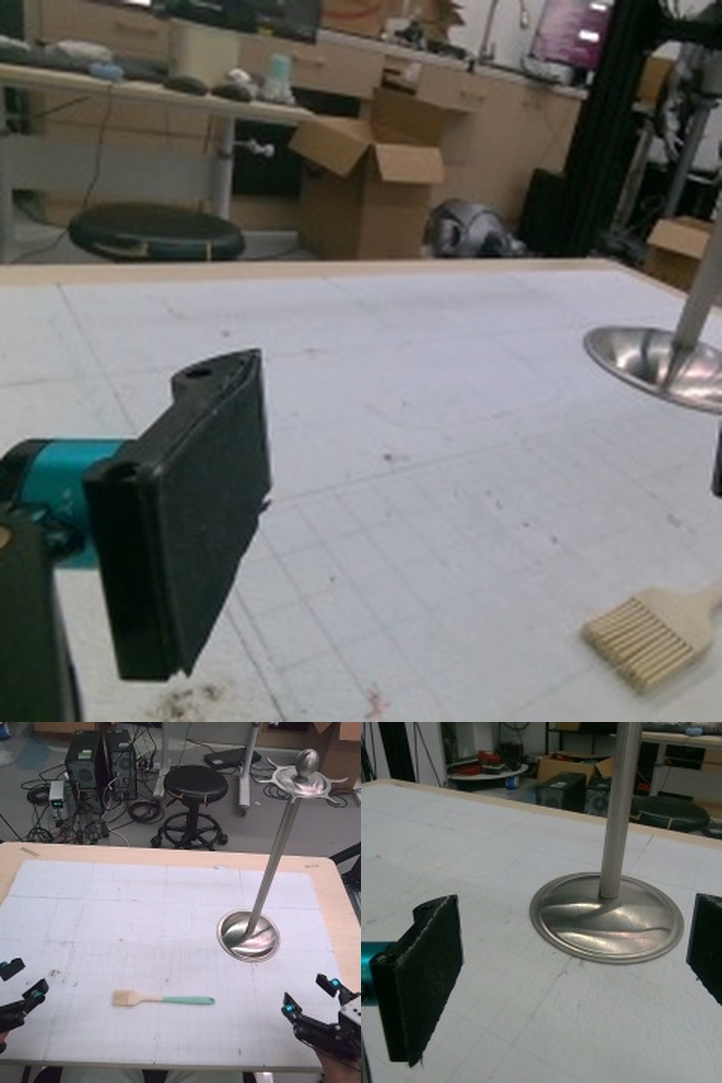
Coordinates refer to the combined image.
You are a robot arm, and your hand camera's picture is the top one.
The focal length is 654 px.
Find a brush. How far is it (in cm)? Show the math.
Pixel: (669, 624)
Edge pixels: (664, 587), (709, 652)
Apparent span = √((709 - 664)² + (652 - 587)²) = 79 px
Real span ≈ 3.0 cm
Distance = focal length · real span / apparent span = 654 · 3.0 / 79 = 24.8 cm
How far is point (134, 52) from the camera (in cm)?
195.0
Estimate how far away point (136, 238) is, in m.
1.155
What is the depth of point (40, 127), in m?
2.132
